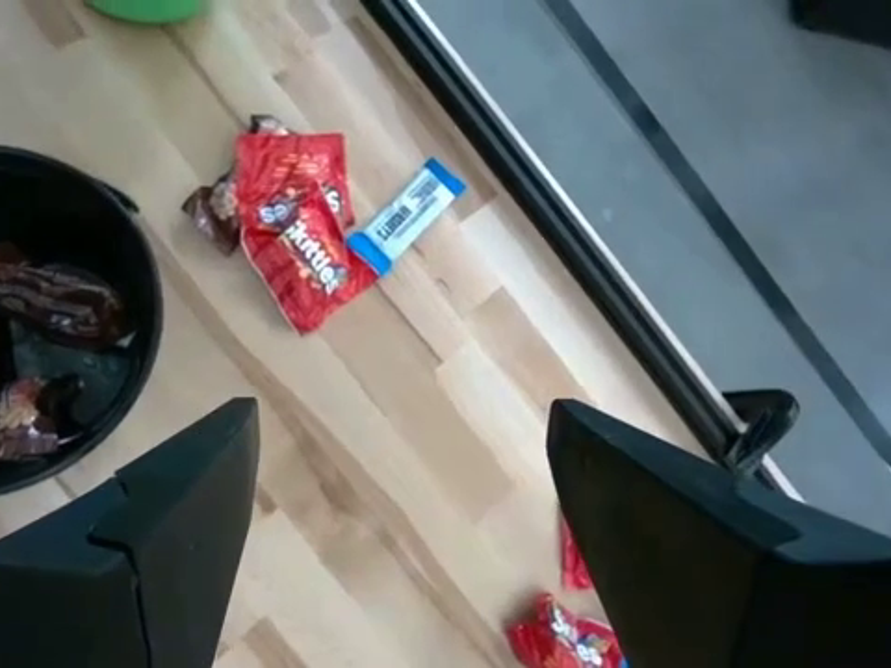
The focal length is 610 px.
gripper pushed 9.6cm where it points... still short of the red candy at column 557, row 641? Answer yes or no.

Yes

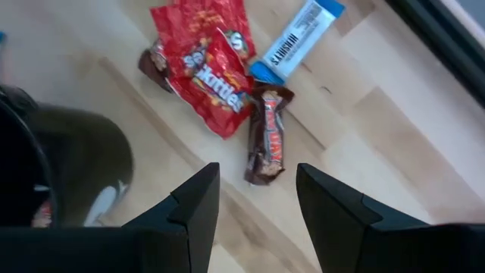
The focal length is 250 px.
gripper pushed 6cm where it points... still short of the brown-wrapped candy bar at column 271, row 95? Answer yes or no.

Yes

